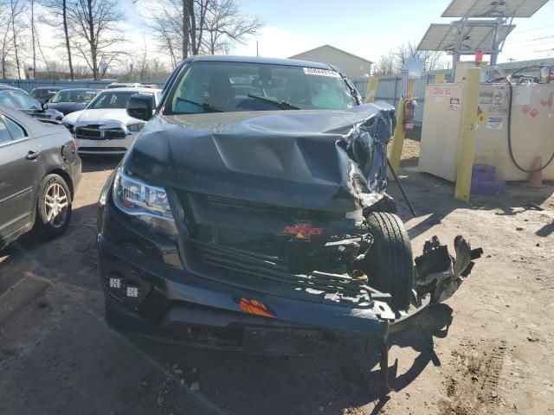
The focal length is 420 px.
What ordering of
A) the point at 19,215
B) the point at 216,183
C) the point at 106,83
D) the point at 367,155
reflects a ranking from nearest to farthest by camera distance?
the point at 216,183 → the point at 367,155 → the point at 19,215 → the point at 106,83

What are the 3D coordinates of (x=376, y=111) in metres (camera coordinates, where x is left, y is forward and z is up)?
(-0.75, 3.12, 0.72)

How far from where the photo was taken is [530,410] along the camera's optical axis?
91.4 inches

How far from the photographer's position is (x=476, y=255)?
3117 mm

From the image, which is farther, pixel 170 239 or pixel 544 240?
pixel 544 240

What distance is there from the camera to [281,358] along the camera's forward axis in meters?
2.70

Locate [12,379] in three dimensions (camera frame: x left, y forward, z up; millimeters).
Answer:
(1537, 2426, -999)

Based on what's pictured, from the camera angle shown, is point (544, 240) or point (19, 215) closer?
point (19, 215)

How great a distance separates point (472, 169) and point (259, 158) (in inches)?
229

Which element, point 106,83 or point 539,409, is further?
point 106,83

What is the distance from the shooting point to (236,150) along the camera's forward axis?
2195 millimetres

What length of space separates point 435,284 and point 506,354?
27.3 inches

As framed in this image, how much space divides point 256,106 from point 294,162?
1.50 meters

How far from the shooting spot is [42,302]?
327 centimetres

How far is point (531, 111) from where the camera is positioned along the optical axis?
7.45 m

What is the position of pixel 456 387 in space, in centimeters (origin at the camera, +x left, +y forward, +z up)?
(-107, 249, -108)

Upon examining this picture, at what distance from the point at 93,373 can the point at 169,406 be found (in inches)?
22.4

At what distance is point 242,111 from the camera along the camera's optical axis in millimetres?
3424

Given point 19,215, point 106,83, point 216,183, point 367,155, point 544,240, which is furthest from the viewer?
point 106,83

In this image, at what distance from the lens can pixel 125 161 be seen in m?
2.31

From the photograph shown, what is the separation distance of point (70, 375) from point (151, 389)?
20.4 inches

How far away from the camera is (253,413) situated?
2229 millimetres

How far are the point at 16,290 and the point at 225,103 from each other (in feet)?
7.64
